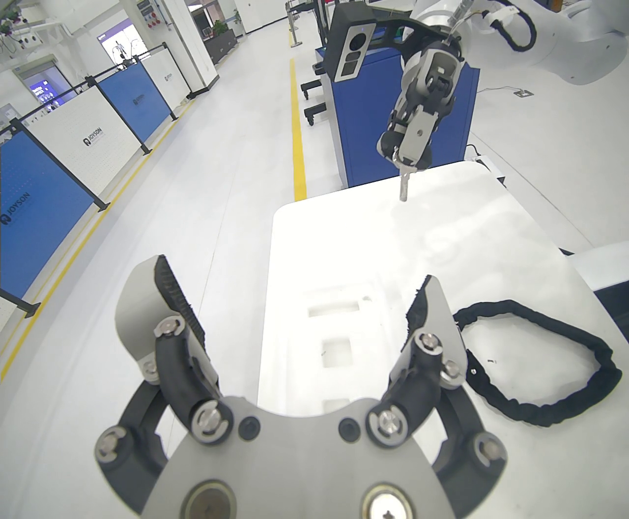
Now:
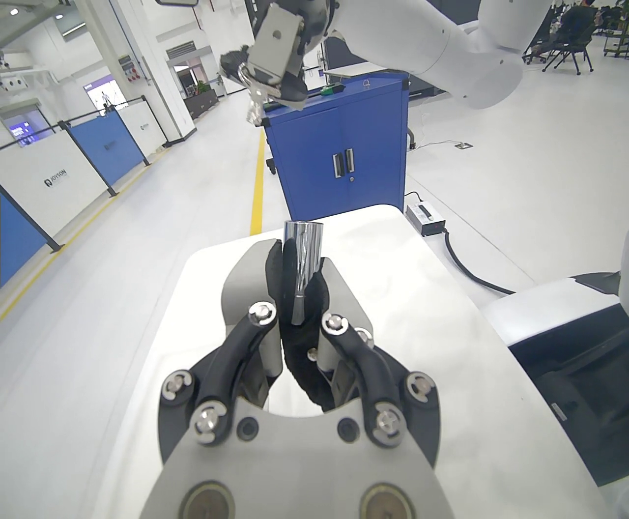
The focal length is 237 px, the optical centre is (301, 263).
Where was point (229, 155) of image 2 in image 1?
[259, 105]
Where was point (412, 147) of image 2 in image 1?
hidden
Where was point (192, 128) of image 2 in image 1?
[215, 76]
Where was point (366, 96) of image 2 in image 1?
hidden
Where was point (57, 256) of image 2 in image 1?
[105, 214]
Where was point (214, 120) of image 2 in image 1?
[235, 65]
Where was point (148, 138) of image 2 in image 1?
[173, 90]
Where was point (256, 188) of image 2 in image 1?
[294, 142]
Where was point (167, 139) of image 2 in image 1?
[190, 90]
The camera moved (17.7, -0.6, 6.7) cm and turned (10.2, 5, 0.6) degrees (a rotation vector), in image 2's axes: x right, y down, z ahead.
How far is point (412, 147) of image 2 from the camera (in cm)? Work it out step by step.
Match in image 1: hidden, so can't triangulate
Depth by eye ≈ 239.3 cm
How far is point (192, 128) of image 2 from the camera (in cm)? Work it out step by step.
Match in image 1: (215, 76)
Lens distortion: too large to triangulate
Depth by eye ≈ 576.7 cm
